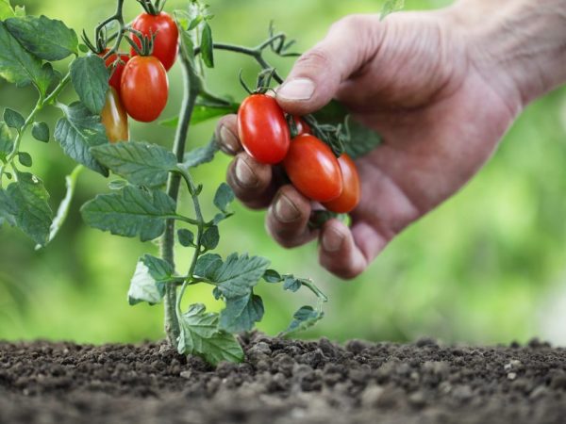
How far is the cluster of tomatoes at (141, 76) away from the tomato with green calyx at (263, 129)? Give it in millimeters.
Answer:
I get 80 mm.
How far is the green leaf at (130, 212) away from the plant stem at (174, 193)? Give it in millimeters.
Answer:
I get 64 mm.
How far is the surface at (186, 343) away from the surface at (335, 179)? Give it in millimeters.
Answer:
I get 142 mm.
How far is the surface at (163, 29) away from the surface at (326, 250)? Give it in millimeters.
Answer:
I get 229 mm.
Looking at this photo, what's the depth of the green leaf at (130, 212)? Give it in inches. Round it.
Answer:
Somewhere near 25 in.
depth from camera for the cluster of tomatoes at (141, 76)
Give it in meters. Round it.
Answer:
0.65 m or so.
